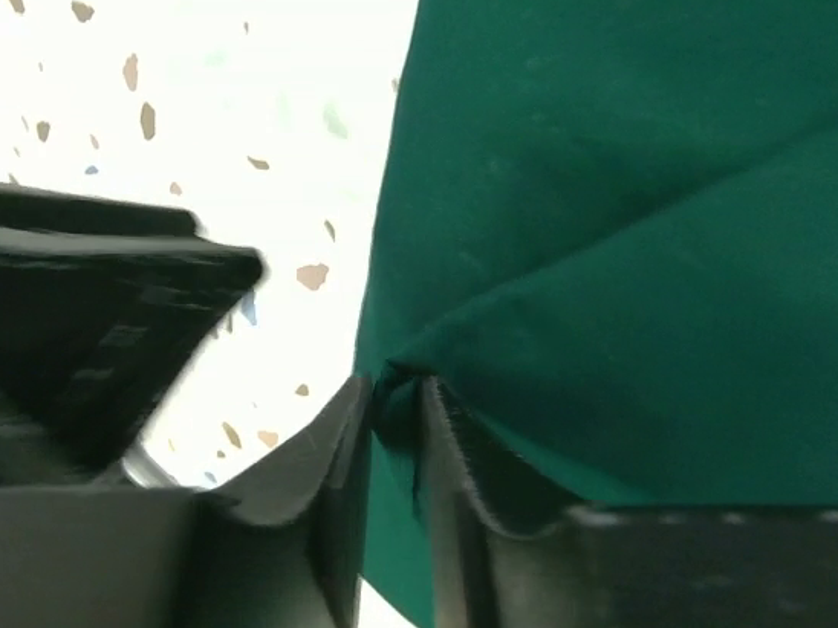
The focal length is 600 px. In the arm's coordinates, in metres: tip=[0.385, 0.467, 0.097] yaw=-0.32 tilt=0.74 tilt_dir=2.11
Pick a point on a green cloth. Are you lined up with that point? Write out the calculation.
Green cloth: pixel (624, 251)
Spot straight below the gripper: (395, 385)
Offset right in the picture ~ 0.043 m
Offset up in the picture ~ 0.035 m
Picture right, in the arm's axes = (cos(yaw), sin(yaw)) = (cos(-0.32), sin(-0.32)) = (0.949, -0.315)
Picture up, in the arm's axes = (-sin(yaw), cos(yaw)) = (0.315, 0.949)
Move = offset right * picture right + offset up * picture up = 0.043 * (0.949, -0.315) + 0.035 * (0.315, 0.949) = (0.052, 0.020) m
Goal = tip + move = (0.385, 0.467) + (0.052, 0.020) = (0.437, 0.487) m
Distance to move = sqrt(0.052**2 + 0.020**2) = 0.056 m
Lined up (within 0.02 m)? 0.056 >= 0.02, so no
